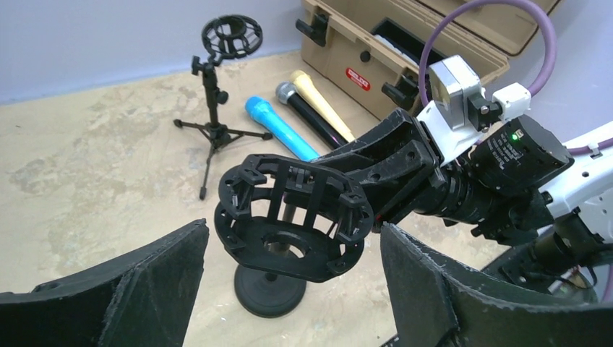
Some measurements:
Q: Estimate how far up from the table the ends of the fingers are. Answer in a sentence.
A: The tool tip's height over the table is 35 cm.
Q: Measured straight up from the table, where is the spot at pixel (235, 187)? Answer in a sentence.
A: Relative to the table, the height of the spot at pixel (235, 187) is 31 cm.
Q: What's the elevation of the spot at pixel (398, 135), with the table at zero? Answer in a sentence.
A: Measured up from the table, the spot at pixel (398, 135) is at 31 cm.
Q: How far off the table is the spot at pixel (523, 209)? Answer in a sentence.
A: Relative to the table, the height of the spot at pixel (523, 209) is 27 cm.
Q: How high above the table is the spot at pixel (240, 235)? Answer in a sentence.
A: The spot at pixel (240, 235) is 29 cm above the table.
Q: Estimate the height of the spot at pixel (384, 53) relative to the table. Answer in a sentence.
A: The spot at pixel (384, 53) is 17 cm above the table.
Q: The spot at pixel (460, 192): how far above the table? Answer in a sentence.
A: Relative to the table, the height of the spot at pixel (460, 192) is 27 cm.
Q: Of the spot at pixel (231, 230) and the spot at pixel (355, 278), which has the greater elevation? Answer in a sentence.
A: The one that's higher is the spot at pixel (231, 230).
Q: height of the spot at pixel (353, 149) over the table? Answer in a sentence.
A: Measured up from the table, the spot at pixel (353, 149) is at 29 cm.
